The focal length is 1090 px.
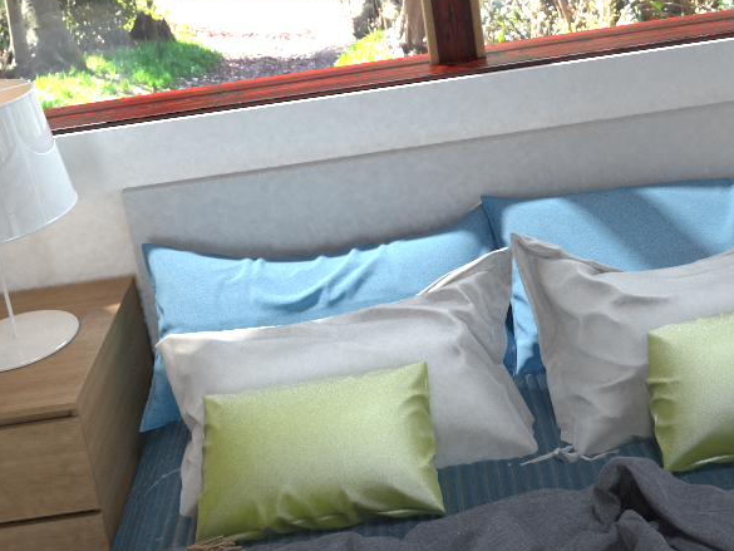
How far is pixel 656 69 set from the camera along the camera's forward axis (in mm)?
2681

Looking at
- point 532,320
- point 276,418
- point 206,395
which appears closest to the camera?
point 276,418

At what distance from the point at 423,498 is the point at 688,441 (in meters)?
0.51

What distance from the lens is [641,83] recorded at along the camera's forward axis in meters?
2.70

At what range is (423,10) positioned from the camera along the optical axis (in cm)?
274

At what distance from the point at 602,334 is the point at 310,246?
85 centimetres

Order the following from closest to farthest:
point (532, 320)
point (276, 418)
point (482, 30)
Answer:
point (276, 418), point (532, 320), point (482, 30)

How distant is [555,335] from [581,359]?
0.30 ft

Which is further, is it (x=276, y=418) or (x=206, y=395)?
(x=206, y=395)

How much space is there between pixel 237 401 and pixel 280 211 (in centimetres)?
66

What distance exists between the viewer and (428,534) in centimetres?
201

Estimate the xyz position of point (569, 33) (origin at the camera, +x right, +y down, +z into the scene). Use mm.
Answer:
(527, -626, 2782)

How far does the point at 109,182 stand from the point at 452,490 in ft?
3.91

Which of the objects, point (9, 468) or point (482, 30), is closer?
point (9, 468)

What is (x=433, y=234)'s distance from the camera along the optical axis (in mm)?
2706

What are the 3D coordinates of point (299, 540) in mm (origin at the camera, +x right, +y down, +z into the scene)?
(-125, 485, 2170)

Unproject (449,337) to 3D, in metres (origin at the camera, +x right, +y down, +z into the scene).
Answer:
(0.17, 0.12, 2.35)

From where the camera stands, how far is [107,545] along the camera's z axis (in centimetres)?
247

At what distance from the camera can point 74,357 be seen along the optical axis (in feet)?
8.26

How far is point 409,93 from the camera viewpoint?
2704 mm

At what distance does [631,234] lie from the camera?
2602 millimetres

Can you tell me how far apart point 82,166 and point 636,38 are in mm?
1449

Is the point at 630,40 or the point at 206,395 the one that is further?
the point at 630,40
